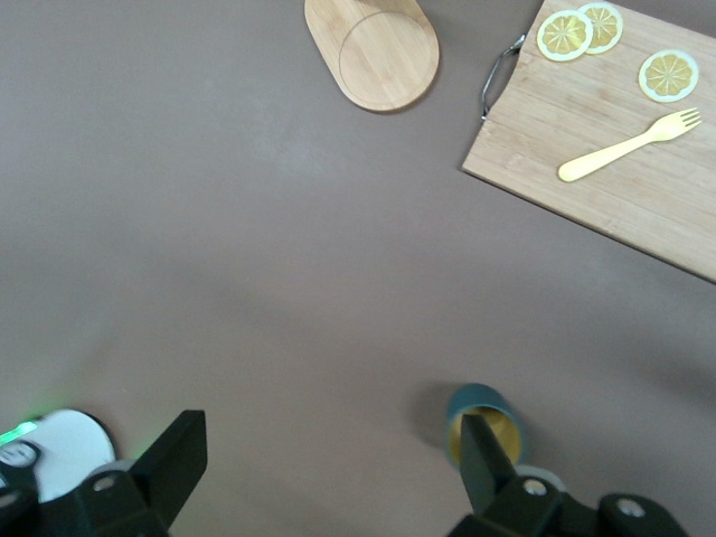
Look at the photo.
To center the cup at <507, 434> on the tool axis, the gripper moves 169 millimeters to the right and 141 millimeters down.
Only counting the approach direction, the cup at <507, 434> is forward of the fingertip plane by 297 millimeters.
